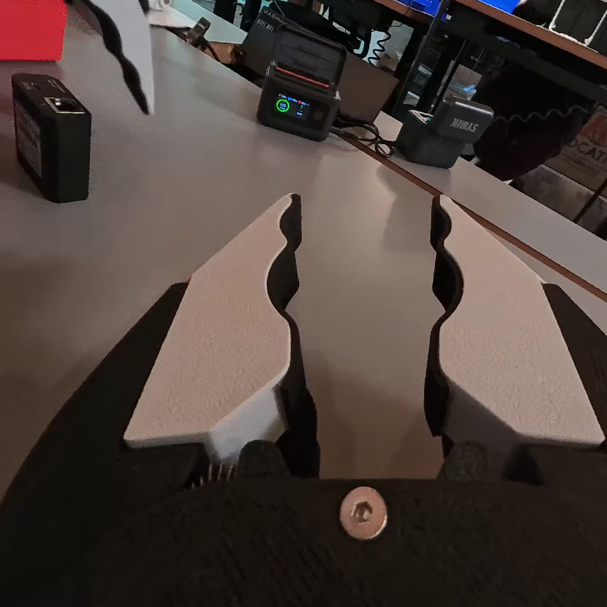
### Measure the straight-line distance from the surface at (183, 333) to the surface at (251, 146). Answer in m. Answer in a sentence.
Going straight from the surface at (183, 333) to the surface at (251, 146) covers 0.307m.

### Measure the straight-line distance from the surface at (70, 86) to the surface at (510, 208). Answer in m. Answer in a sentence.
Going straight from the surface at (70, 86) to the surface at (510, 208) covers 0.453m.

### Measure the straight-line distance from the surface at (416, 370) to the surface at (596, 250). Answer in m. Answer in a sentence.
Going straight from the surface at (416, 370) to the surface at (596, 250) covers 0.358m.

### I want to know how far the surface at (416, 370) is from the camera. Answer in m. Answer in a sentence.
The camera sees the surface at (416, 370) at a depth of 0.225m.

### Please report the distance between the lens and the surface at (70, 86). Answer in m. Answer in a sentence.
In camera coordinates, the surface at (70, 86) has a depth of 0.335m.

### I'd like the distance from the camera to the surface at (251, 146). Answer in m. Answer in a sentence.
The distance from the camera to the surface at (251, 146) is 0.355m.

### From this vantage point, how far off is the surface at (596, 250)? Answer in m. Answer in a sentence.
The surface at (596, 250) has a depth from the camera of 0.423m.

